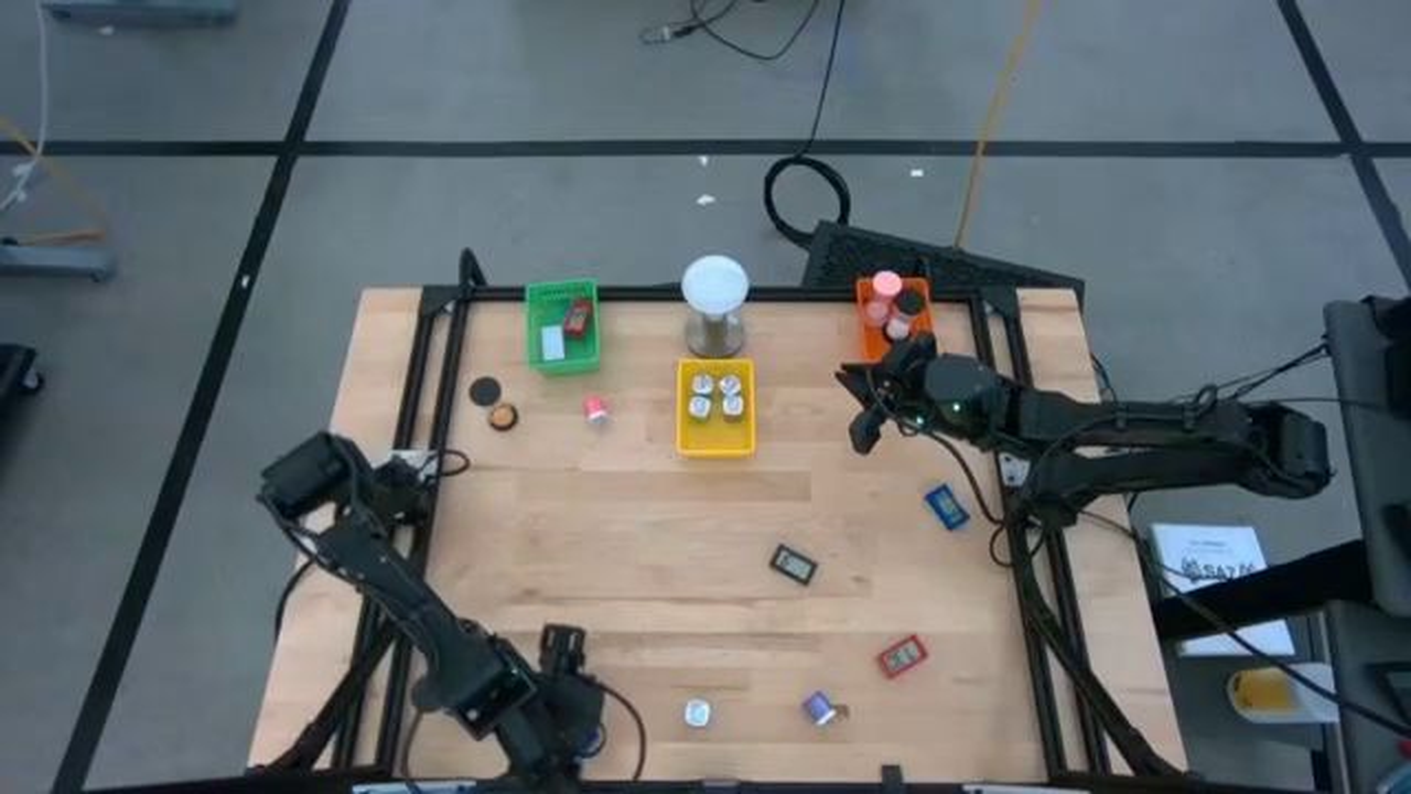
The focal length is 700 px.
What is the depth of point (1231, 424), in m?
0.69
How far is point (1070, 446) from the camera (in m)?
0.79
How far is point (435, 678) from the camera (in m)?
0.67
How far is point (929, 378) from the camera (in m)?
0.85
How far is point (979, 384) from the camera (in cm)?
75.7
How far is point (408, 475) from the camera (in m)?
0.93
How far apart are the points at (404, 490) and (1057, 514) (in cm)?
84.7
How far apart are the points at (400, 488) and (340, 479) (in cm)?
23.2
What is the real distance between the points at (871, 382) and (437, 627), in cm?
56.2
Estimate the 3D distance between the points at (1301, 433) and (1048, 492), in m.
0.27
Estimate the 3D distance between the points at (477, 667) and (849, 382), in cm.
54.9
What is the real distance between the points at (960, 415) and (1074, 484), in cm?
22.1
